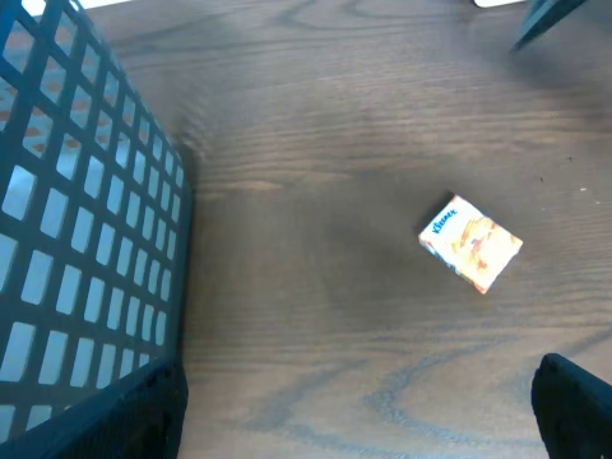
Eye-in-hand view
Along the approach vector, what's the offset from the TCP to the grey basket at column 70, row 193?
6.0 in
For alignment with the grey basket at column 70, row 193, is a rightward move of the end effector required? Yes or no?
no
